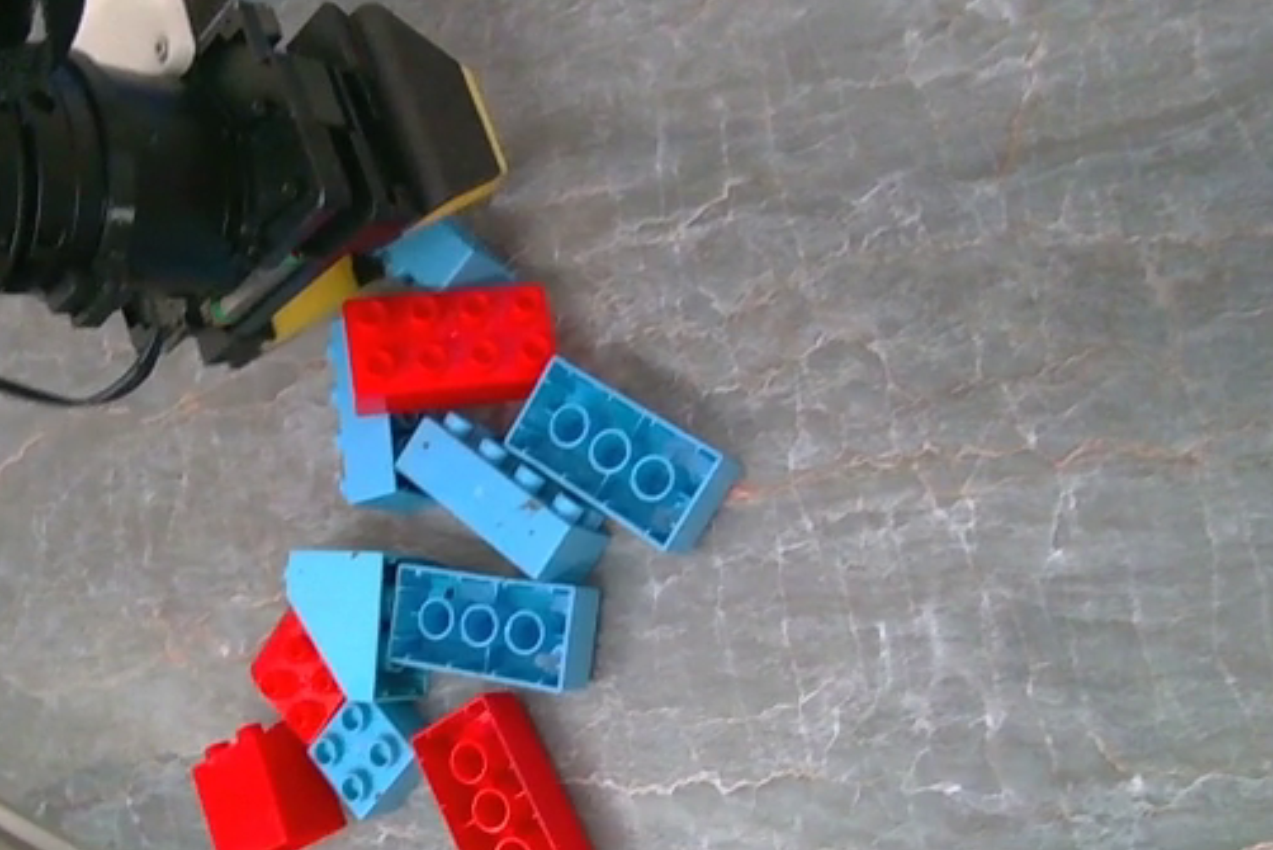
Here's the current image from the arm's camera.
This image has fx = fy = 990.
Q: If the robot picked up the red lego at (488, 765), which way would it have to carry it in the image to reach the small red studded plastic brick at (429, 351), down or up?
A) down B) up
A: B
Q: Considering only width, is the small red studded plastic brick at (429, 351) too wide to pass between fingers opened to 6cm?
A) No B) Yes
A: A
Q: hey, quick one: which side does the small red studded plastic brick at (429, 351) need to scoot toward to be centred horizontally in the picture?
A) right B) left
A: A
